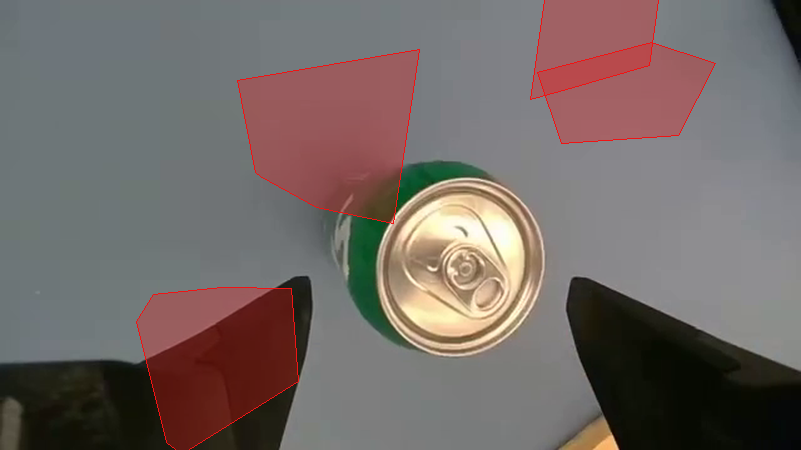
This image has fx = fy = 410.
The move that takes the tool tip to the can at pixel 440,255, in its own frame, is 1 mm to the left, 12 mm up and 0 mm back.
